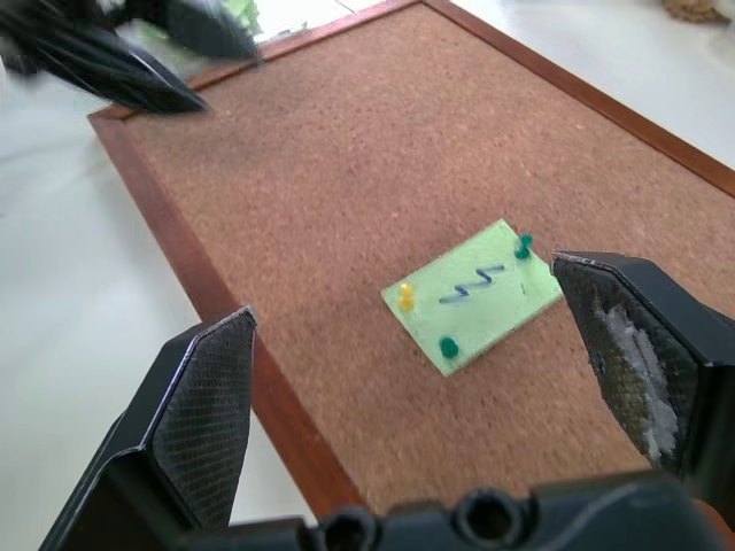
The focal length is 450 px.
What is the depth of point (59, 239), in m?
0.245
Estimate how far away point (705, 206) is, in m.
0.275
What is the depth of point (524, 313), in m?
0.226
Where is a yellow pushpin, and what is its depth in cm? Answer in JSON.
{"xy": [407, 289], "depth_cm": 22.9}
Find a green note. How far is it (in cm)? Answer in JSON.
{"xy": [511, 289], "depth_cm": 23.3}
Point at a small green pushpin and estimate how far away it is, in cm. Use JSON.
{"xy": [448, 344], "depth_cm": 21.3}
